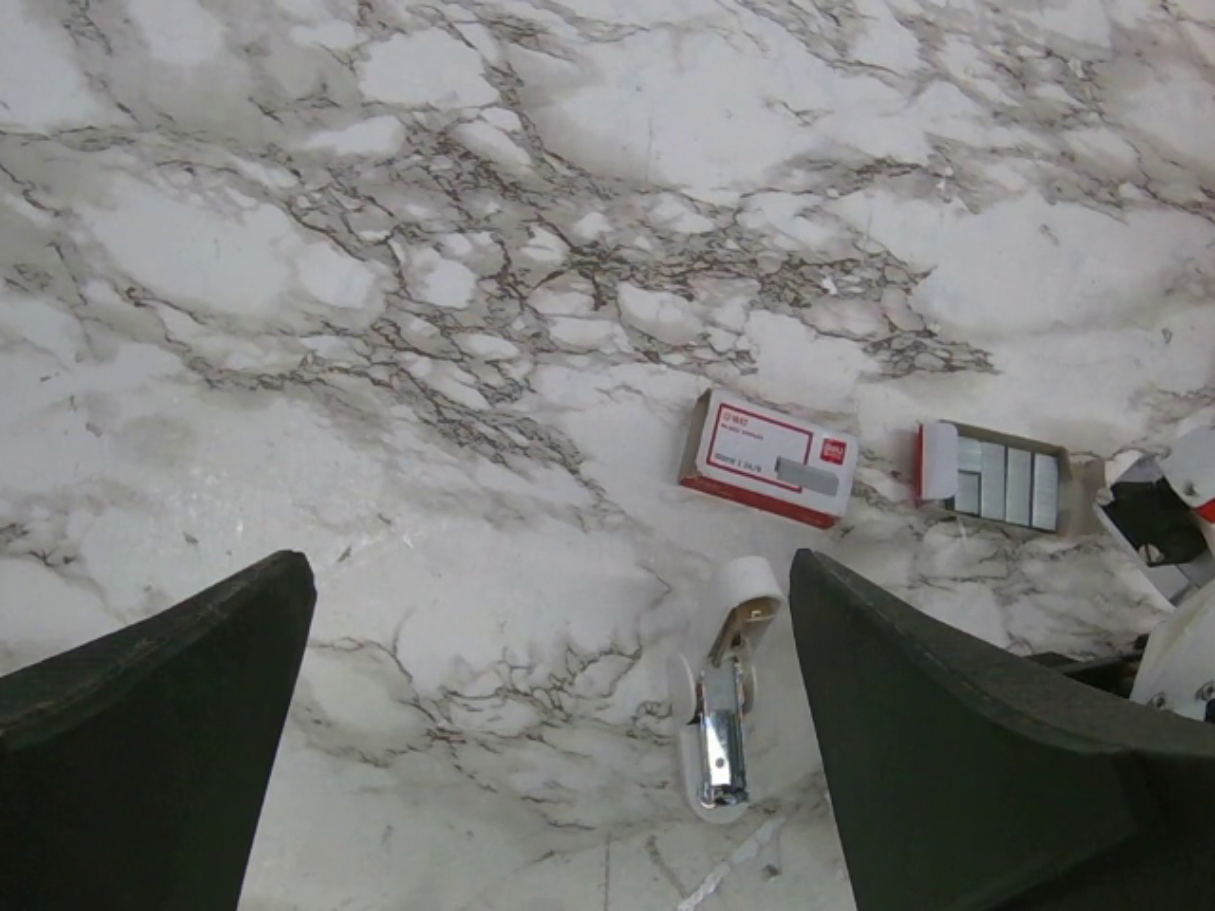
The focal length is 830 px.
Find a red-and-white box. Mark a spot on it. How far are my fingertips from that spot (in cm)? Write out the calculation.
Where the fingertips would meet: pixel (548, 570), depth ≈ 14.9 cm
Red-and-white box: pixel (773, 464), depth ≈ 33.5 cm
Forward = object depth − fingertip depth = 33.5 − 14.9 = 18.6 cm
Right of the fingertips ≈ 8.3 cm
Down from the fingertips ≈ -1.9 cm
Distance = √(forward² + right² + down²) = √(18.6² + 8.3² + (-1.9)²) = 20.5 cm
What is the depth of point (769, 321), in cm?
36.5
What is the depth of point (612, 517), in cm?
33.4
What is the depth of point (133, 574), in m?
0.294
